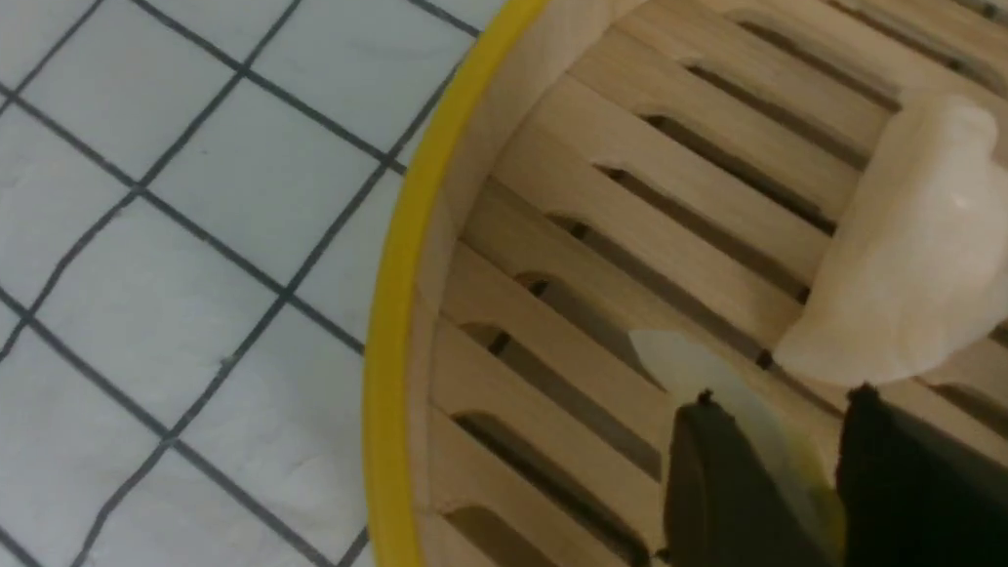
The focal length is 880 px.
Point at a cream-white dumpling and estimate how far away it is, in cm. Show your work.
Pixel: (910, 262)
Opposite edges: (867, 383), (997, 126)
Size in pixels = √((997 − 867)² + (383 − 126)²) = 288 px
Real size ≈ 4.8 cm
Distance = focal length × real size / size in pixels = 880 × 4.8 / 288 = 14.7 cm
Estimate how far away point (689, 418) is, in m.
0.10
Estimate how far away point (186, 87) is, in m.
0.23
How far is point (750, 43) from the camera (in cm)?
18.7
